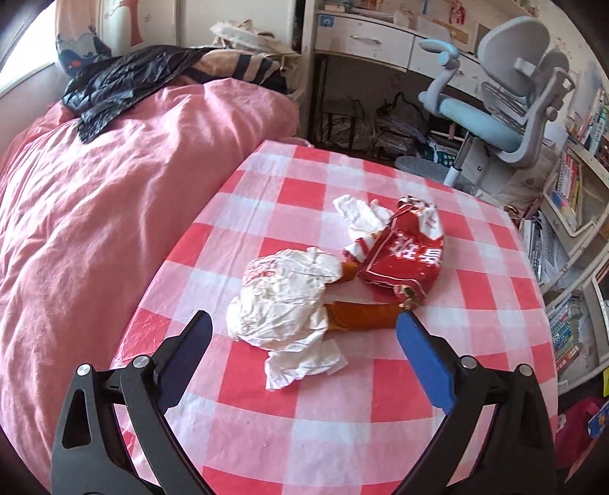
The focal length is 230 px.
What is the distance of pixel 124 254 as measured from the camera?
0.596 feet

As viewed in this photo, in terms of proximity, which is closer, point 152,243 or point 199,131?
point 152,243

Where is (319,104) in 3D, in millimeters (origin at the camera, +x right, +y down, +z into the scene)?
(98, -831, 1182)

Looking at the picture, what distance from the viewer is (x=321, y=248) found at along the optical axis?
23.9cm

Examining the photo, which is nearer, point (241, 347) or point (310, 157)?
point (241, 347)

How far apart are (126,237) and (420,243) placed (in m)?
0.307

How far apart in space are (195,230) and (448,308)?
0.279 m

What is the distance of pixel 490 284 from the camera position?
0.739 feet

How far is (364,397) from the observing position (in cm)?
14.7

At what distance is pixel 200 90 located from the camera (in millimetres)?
393

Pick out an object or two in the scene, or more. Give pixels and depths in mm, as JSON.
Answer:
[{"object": "table", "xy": [381, 400], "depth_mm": 146}, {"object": "tissue wad", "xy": [284, 301], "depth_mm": 150}]

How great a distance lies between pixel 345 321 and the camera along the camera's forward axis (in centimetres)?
17.5

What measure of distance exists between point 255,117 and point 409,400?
19.07 inches

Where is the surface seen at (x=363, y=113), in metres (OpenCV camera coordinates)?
(0.365, -0.806, 1.216)

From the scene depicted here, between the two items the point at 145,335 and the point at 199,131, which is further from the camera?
the point at 199,131

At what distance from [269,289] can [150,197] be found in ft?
0.591

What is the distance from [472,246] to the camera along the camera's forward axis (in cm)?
26.5

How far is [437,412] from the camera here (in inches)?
5.30
